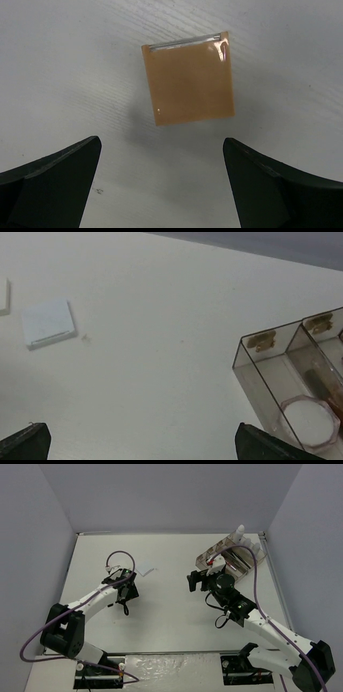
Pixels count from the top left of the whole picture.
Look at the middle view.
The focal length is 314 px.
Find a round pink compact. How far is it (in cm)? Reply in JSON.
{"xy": [309, 422], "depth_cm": 34.2}
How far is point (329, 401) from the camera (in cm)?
35.7
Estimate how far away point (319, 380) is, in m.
0.367
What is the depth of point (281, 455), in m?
0.099
